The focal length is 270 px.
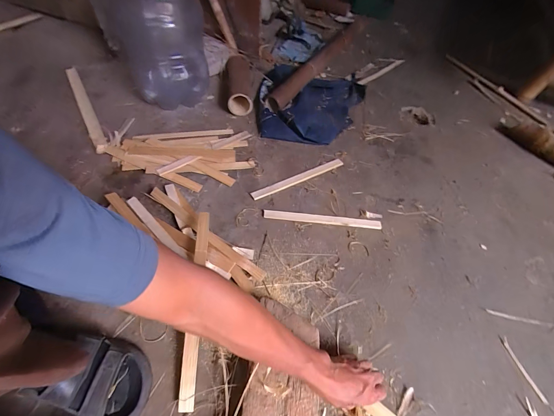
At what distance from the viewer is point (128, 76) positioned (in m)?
0.971

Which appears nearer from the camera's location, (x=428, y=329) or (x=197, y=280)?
(x=197, y=280)

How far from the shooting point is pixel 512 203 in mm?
773

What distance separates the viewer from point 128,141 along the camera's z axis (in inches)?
31.79

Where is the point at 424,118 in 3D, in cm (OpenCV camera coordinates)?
(54.4, -32.9, 98.1)

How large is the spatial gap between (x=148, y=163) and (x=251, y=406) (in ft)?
2.058

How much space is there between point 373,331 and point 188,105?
905mm

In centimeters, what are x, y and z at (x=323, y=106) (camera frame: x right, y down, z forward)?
(16.8, -36.4, 95.0)

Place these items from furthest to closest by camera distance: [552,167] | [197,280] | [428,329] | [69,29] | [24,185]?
[69,29] → [552,167] → [428,329] → [197,280] → [24,185]

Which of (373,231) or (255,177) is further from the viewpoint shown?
(255,177)

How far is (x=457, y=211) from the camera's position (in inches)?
29.06

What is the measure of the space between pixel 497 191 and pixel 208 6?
4.197ft

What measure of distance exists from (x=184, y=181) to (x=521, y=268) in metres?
0.883

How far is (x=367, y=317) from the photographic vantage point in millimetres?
553

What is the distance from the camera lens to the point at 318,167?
31.11 inches

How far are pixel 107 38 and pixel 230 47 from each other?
1.540 feet

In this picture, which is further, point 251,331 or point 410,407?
point 410,407

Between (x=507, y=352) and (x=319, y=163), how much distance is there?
60.3 centimetres

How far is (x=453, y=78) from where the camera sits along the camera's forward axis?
1.101m

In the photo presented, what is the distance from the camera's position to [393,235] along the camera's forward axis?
67.1 centimetres

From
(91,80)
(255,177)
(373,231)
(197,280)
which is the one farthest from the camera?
(91,80)

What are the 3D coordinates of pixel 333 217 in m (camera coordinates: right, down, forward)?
(0.146, 0.025, 0.688)

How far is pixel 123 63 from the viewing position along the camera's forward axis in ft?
3.226
